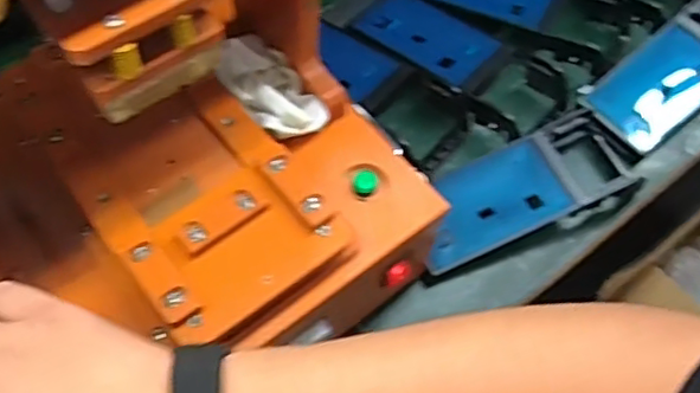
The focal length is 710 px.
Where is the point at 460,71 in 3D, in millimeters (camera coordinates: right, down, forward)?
(101, -114, 654)

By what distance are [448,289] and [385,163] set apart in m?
0.14

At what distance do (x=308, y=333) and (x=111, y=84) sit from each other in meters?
0.22

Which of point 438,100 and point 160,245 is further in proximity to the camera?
point 438,100

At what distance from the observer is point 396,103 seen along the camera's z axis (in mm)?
653

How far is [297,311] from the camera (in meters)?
0.44

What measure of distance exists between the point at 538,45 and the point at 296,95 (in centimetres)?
30.9

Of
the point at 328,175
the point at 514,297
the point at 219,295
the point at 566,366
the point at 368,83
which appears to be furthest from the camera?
the point at 368,83

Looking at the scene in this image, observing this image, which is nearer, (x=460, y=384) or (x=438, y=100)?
(x=460, y=384)

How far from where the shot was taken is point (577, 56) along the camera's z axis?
2.249ft

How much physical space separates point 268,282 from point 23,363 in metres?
0.15

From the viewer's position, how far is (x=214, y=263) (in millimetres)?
409

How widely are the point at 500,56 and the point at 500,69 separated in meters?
0.01

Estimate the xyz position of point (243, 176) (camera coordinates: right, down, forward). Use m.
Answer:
(-0.066, -0.012, 0.443)

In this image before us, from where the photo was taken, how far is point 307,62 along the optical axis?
1.600 feet

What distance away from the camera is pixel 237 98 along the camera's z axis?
0.48m

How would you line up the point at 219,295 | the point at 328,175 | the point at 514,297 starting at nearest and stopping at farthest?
1. the point at 219,295
2. the point at 328,175
3. the point at 514,297

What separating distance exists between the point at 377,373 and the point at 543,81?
0.46 meters

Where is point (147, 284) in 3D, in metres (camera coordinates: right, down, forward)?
(-0.113, 0.049, 0.395)

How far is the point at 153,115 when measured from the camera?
46.4cm

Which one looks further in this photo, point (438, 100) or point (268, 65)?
point (438, 100)

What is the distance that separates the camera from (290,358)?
0.31m

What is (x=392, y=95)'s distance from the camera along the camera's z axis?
64.7 cm
